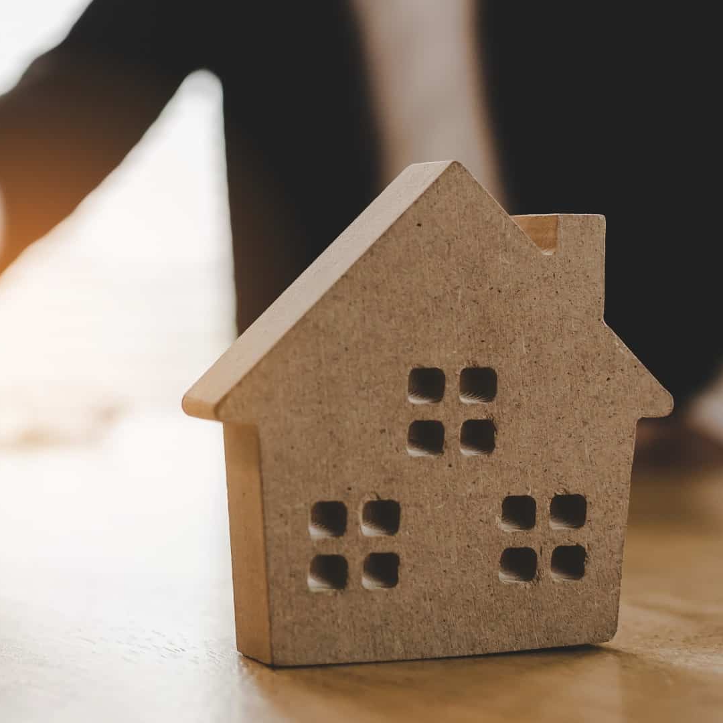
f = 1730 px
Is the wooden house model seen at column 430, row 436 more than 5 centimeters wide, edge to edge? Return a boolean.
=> True
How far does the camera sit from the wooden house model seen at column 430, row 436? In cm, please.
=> Its depth is about 35.7 centimeters.
